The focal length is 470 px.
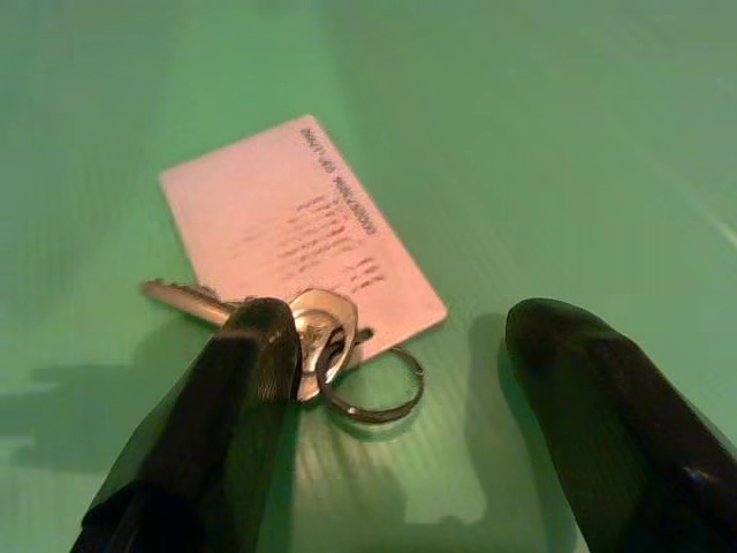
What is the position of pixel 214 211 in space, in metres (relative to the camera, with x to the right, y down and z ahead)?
(-0.043, -0.018, 0.130)

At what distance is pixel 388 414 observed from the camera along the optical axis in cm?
10.1

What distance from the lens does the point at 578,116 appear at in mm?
152

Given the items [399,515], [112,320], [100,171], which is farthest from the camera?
[100,171]

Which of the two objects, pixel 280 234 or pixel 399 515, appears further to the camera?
pixel 280 234

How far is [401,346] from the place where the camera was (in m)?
0.112

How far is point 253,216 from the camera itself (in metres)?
0.129

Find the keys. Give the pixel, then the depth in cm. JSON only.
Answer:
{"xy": [302, 328], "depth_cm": 10.7}

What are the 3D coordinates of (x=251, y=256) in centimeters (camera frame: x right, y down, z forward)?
(-3.1, -0.5, 12.2)

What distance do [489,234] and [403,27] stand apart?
9.6cm

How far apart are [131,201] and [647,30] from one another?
0.623 feet

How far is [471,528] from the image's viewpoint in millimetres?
92

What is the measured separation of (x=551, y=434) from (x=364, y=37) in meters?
0.148

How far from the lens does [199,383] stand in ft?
0.227

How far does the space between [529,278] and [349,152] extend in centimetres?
6.4

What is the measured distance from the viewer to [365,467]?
0.322 ft

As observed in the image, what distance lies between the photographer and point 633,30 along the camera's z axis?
0.175 metres

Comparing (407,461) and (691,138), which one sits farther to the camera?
(691,138)
